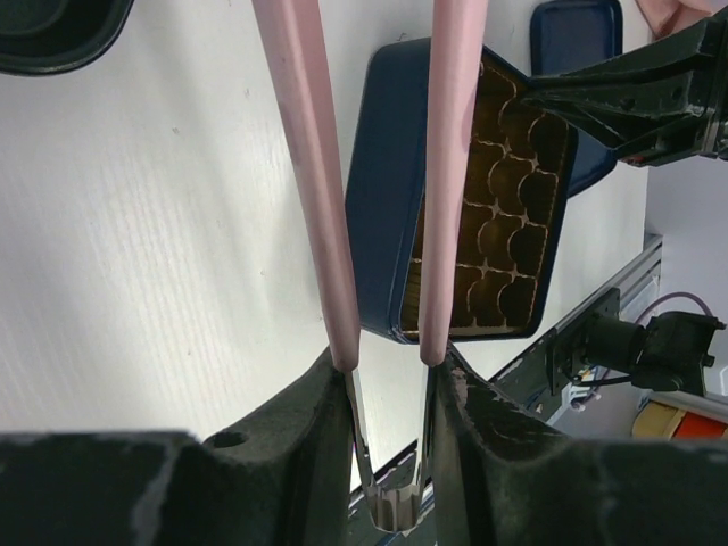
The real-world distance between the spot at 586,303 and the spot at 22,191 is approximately fifty-nine centimetres.
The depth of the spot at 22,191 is twenty centimetres.
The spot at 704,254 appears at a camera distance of seventy-six centimetres.
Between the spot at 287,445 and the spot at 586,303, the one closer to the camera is the spot at 287,445.
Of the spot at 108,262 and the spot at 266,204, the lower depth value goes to the spot at 108,262.
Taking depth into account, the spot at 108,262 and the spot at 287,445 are nineteen centimetres apart.
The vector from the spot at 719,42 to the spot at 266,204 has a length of twenty-six centimetres.
